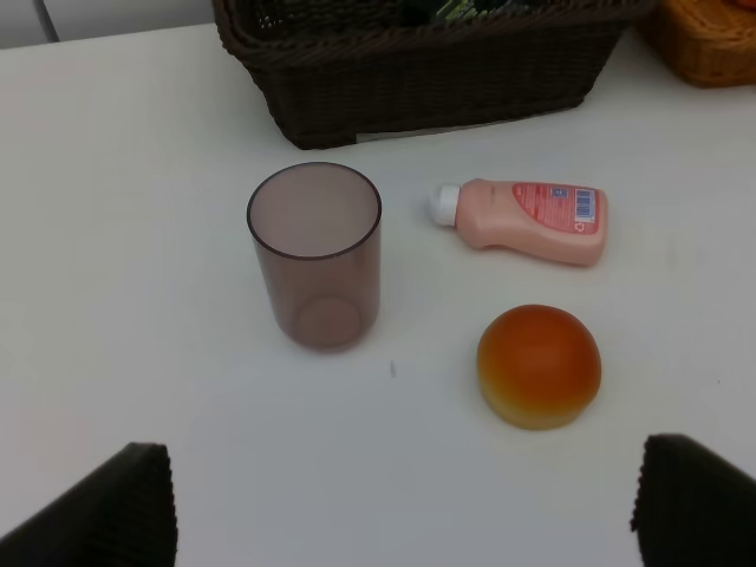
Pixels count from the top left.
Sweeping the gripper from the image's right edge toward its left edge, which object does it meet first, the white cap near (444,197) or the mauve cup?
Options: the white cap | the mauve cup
the white cap
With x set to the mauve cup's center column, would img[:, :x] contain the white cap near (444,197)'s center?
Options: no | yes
no
